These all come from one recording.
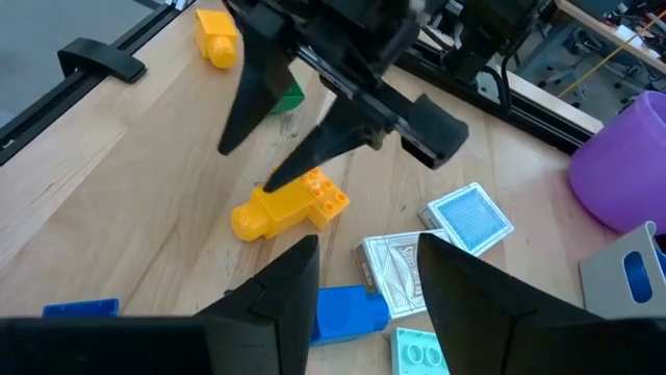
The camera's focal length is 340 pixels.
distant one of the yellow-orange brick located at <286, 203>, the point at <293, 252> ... The yellow-orange brick located at <286, 203>
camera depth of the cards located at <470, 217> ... 34 cm
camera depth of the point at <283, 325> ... 6 cm
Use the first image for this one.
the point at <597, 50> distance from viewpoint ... 267 cm
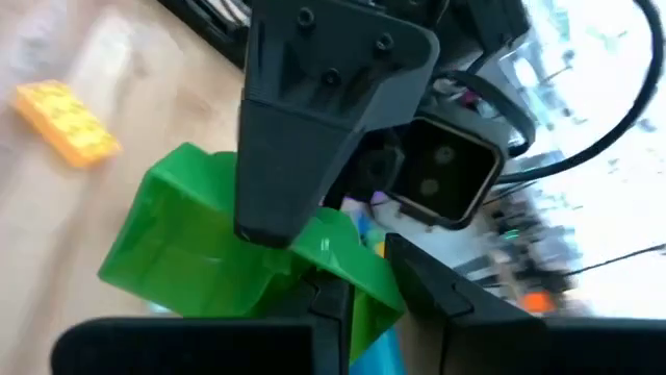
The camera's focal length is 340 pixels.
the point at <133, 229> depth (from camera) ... 8 cm
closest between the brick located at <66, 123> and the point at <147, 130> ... The brick located at <66, 123>
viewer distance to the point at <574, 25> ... 310 cm
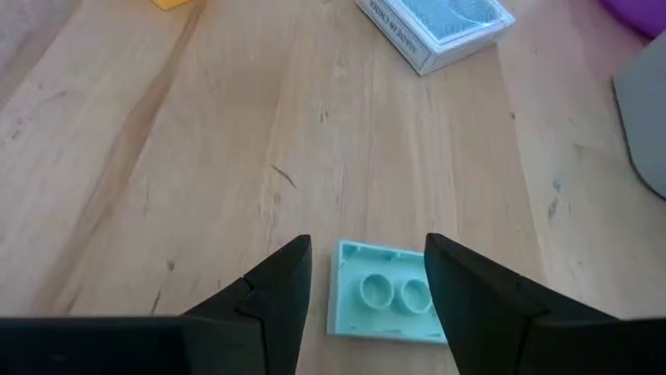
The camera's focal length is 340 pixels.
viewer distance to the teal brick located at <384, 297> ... 12 cm
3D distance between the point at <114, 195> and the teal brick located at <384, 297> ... 10 cm
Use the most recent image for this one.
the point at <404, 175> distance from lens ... 16 cm
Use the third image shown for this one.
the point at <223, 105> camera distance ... 15 cm
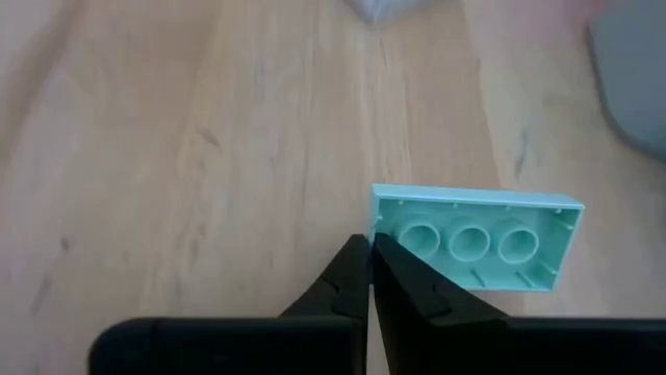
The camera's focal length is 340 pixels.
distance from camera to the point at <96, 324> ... 9 cm
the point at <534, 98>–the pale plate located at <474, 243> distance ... 14 cm
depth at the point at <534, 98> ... 20 cm
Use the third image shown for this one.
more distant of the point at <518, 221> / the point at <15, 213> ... The point at <518, 221>
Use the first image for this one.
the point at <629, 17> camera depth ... 180 cm
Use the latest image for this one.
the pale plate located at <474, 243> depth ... 11 cm
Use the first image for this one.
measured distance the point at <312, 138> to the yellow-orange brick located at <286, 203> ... 8 cm
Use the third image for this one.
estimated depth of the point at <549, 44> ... 27 cm
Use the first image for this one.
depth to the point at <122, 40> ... 31 cm
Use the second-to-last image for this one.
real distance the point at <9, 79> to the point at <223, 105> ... 8 cm
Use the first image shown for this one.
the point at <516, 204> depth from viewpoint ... 41 cm
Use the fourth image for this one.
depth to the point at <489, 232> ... 11 cm
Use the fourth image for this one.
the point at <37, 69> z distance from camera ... 12 cm
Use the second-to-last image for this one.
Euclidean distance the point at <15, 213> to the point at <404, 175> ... 15 cm
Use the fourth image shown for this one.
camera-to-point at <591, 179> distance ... 18 cm
